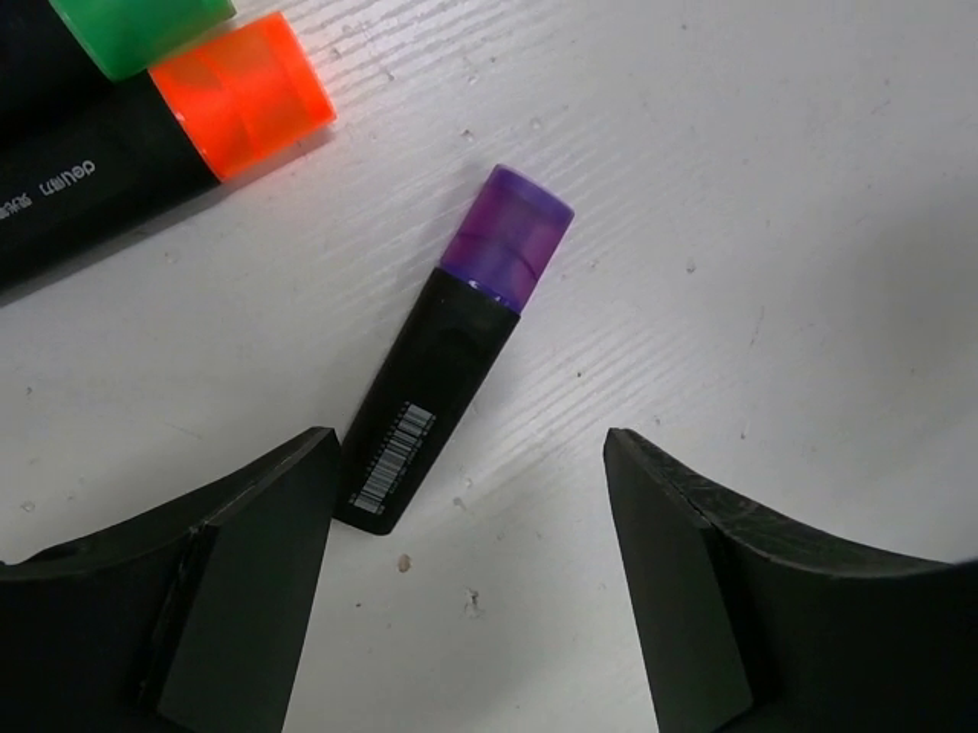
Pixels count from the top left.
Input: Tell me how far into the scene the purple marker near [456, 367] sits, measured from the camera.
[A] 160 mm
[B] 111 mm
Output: A
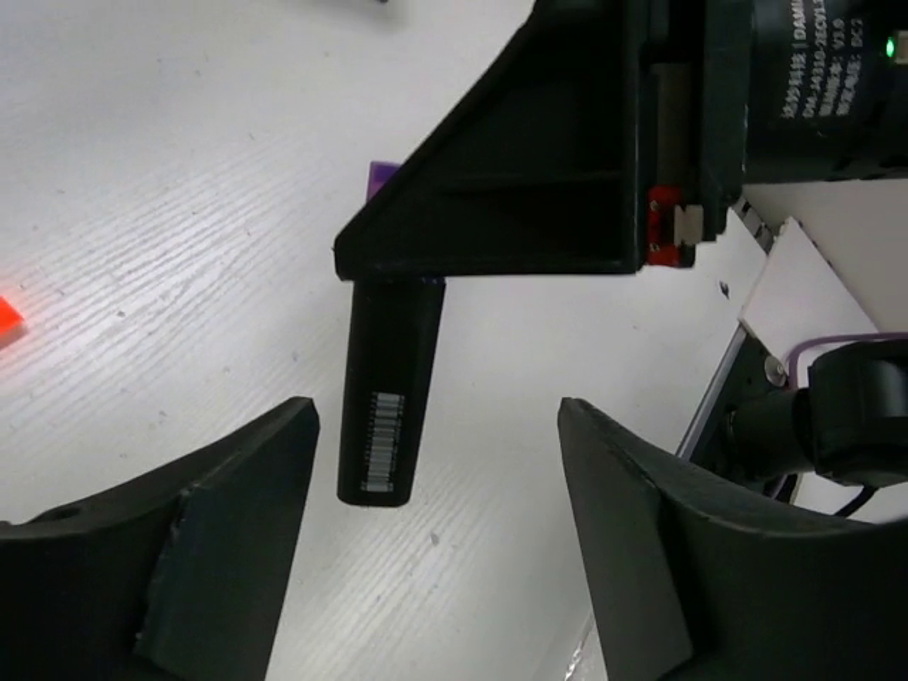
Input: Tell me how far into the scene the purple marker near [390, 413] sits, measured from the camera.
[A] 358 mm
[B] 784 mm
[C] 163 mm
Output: C
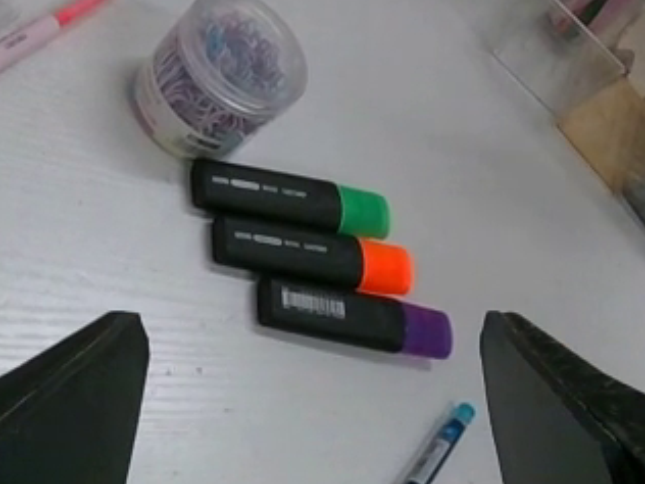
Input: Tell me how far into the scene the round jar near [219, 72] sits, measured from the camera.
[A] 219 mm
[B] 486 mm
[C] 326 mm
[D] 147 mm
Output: C
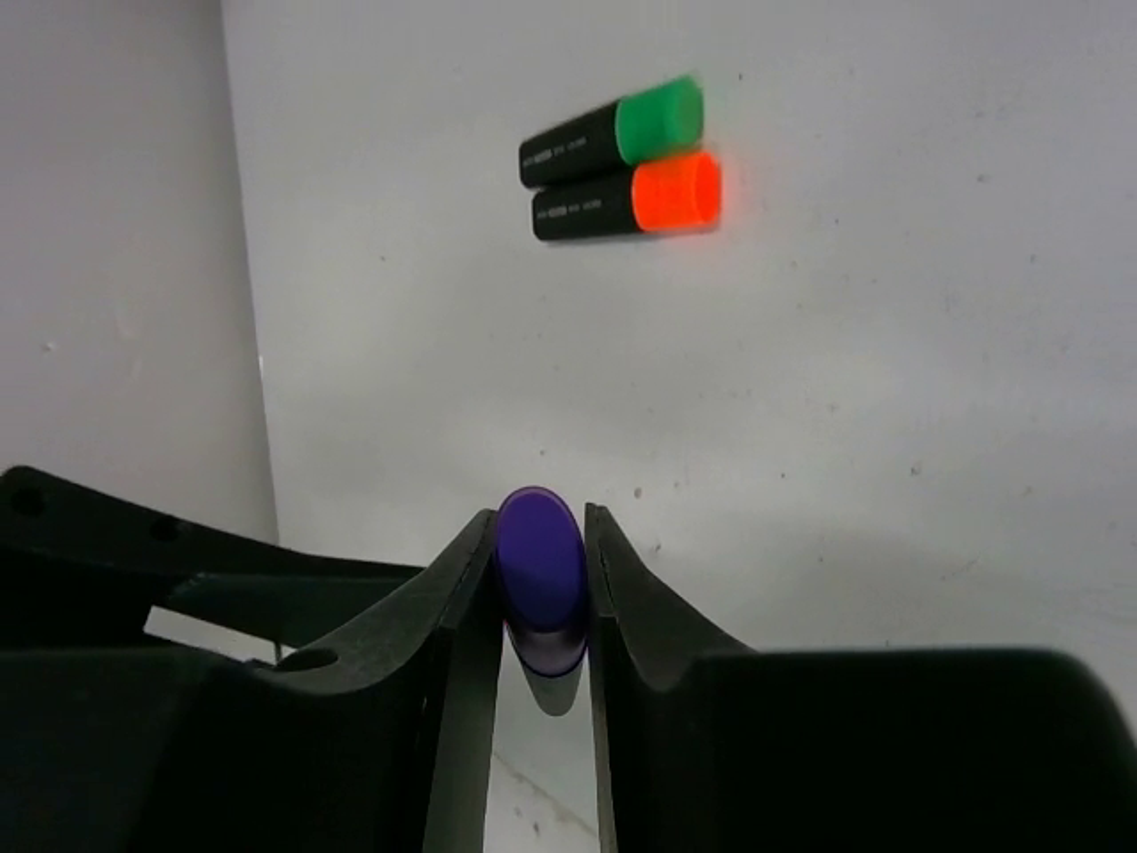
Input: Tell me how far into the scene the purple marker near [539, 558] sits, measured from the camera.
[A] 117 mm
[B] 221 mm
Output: A
